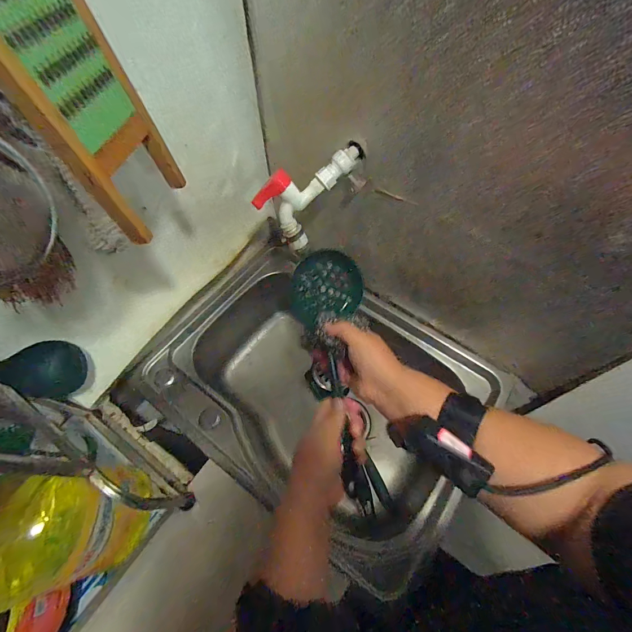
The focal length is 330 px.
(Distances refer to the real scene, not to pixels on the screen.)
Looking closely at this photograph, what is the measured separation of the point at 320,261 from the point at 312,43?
0.24 m

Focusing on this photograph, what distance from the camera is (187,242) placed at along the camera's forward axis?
0.53m

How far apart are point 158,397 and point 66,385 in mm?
151

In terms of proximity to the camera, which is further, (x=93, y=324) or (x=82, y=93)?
(x=93, y=324)

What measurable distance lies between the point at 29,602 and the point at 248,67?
64.4 cm

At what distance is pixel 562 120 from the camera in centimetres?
27.4

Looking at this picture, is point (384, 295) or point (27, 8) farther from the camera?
point (384, 295)

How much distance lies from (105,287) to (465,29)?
491 millimetres

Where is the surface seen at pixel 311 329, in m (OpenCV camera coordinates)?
(-0.005, 0.016, 0.402)

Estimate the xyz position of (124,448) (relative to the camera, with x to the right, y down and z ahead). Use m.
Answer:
(-0.275, 0.191, 0.473)

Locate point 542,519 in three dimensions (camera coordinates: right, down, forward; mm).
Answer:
(181, 163, 262)

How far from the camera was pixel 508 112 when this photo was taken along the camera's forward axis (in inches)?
11.56

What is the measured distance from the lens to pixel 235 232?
1.943ft

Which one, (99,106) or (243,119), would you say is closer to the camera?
(99,106)

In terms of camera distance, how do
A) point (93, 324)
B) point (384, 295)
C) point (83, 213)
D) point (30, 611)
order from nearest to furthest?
point (83, 213)
point (30, 611)
point (93, 324)
point (384, 295)

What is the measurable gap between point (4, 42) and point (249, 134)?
34.3 centimetres

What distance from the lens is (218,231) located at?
1.862ft

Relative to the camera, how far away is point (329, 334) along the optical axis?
0.39 m

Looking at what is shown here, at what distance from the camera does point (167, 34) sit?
378mm

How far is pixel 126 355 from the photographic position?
52.1cm

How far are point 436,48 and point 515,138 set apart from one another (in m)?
0.11

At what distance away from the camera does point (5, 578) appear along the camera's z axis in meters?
0.30

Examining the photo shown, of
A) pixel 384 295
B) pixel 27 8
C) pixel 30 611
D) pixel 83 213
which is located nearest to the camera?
pixel 27 8
